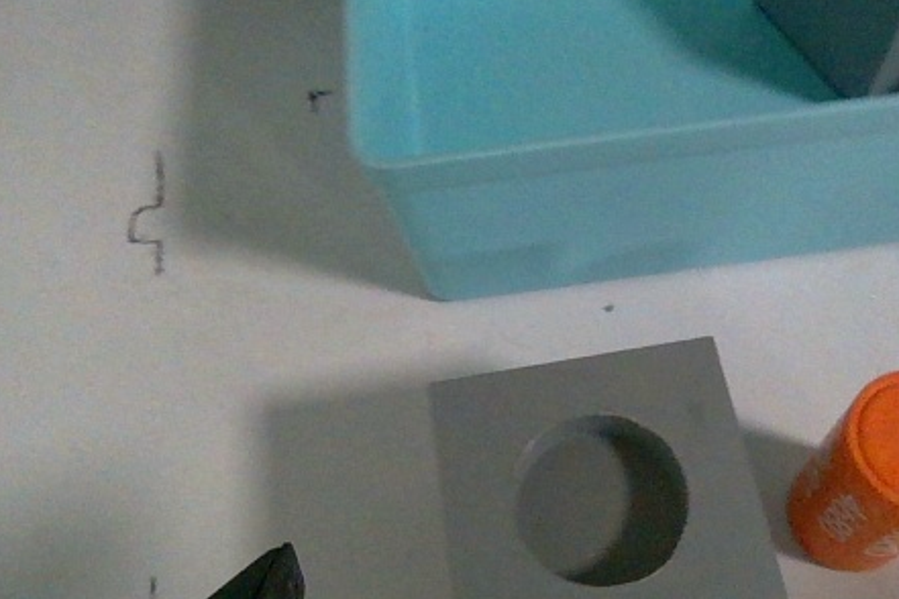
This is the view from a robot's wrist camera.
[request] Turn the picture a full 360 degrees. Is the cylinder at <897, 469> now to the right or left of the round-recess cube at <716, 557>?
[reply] right
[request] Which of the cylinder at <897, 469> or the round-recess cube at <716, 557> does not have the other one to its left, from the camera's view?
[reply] the round-recess cube
